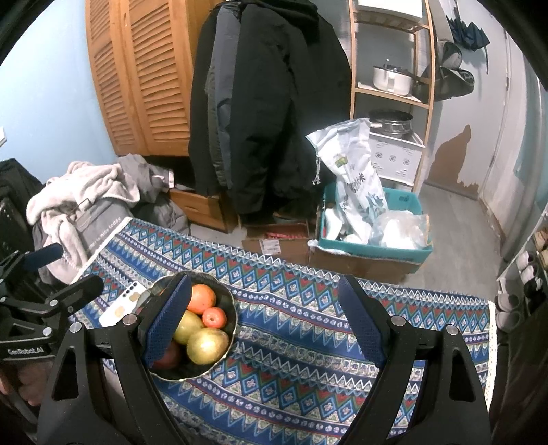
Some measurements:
Prompt: Which object lies further away from the lens, point (128,252) or the bowl located at (230,308)?
Response: point (128,252)

Prompt: Point (208,329) — depth? (in millimetres)
Response: 303 millimeters

Prompt: Along the viewing direction, how far away is point (197,145)? (in millimetres)
Response: 658 millimeters

Prompt: How far is the bowl located at (230,308) located from point (181,383)? (in millimetres)
Response: 185 millimeters

Prompt: How far do you reckon point (139,266) is from point (128,252)? (in millimetres)
Response: 69 millimeters

Prompt: How far from the camera would you say point (237,272) is? (in millimetres)
Response: 467 millimeters

